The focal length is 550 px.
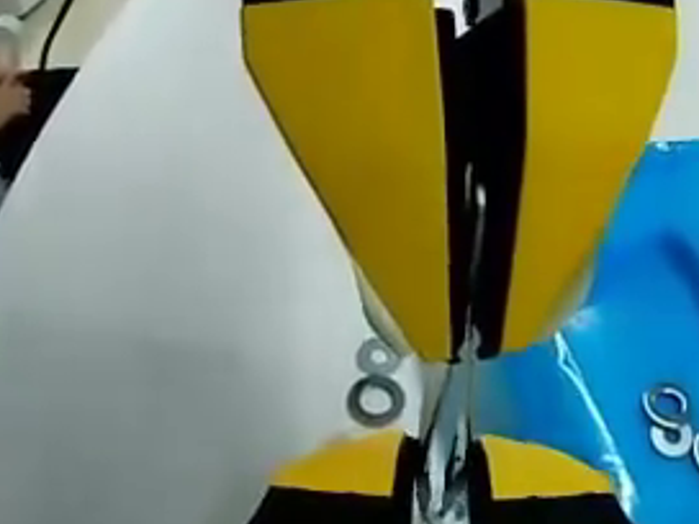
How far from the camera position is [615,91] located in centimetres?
5.6

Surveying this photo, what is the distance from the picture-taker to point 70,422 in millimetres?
177

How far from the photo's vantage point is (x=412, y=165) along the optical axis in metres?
0.059

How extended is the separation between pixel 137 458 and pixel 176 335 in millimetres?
53

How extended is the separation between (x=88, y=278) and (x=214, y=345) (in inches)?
2.95

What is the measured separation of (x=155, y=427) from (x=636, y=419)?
6.46 inches

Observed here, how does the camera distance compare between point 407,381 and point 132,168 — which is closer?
point 407,381

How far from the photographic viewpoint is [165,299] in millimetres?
216

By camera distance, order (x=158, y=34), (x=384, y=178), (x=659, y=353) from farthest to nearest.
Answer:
1. (x=158, y=34)
2. (x=659, y=353)
3. (x=384, y=178)

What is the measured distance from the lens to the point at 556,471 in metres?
0.088

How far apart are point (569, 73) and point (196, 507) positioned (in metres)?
0.161

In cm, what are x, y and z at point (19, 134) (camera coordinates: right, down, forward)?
(-51.0, -16.9, 70.2)

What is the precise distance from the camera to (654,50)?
54mm

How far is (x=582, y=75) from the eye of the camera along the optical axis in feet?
0.183

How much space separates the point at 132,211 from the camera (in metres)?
0.256

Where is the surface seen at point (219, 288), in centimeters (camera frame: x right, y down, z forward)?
(-5.3, 1.2, 21.9)

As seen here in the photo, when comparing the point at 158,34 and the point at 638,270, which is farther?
the point at 158,34

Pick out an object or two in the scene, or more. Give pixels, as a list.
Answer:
- tweezers (445,497)
